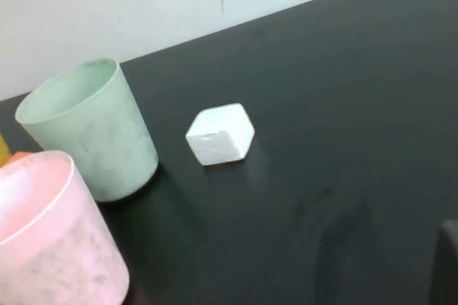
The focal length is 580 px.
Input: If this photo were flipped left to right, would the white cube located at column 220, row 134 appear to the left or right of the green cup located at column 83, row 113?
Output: Left
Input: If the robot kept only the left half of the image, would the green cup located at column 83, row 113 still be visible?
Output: Yes
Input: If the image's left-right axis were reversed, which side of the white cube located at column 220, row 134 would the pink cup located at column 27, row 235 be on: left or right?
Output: Right
